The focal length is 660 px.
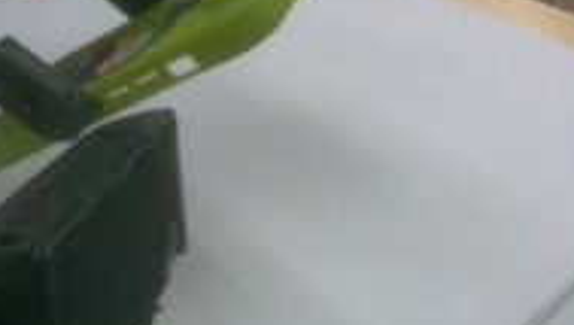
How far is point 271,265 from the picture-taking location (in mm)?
310

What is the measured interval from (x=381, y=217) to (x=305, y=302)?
0.064 metres

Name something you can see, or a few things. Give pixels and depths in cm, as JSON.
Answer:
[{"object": "case", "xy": [180, 34], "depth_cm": 22.9}]

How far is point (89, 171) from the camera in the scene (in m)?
0.081

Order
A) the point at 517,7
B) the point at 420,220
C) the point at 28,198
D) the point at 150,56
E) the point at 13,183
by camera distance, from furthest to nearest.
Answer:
the point at 517,7 → the point at 13,183 → the point at 420,220 → the point at 150,56 → the point at 28,198

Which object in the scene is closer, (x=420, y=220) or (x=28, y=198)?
(x=28, y=198)

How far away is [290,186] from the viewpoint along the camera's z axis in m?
0.354

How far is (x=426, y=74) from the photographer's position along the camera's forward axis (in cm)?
44.2

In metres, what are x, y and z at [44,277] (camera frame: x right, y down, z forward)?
(-0.022, 0.011, 0.067)

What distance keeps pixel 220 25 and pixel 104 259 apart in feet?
0.482

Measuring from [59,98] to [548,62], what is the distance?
0.341 m

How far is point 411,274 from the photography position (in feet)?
0.981

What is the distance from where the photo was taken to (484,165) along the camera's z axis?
14.16 inches

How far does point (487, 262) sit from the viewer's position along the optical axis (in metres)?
0.301

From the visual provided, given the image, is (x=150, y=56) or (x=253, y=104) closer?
(x=150, y=56)

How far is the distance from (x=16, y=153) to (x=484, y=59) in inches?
12.32

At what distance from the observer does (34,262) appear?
0.066 m

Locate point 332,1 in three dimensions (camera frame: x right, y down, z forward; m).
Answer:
(0.038, -0.134, 0.541)
